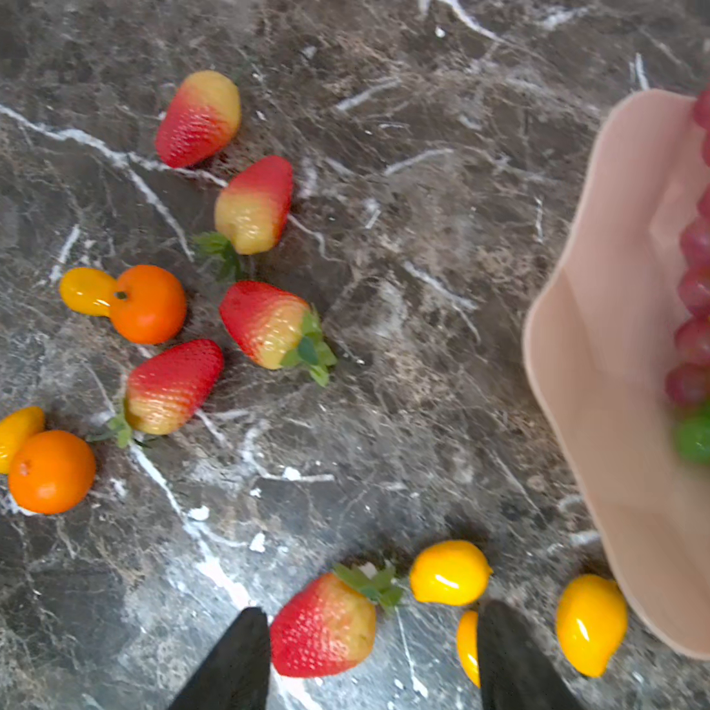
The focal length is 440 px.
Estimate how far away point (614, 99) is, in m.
0.24
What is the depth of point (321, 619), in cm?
19.9
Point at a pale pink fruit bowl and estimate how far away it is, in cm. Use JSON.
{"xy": [687, 530], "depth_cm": 18.3}
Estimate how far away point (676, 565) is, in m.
0.17
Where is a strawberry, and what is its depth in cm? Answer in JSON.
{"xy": [201, 121], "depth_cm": 25.5}
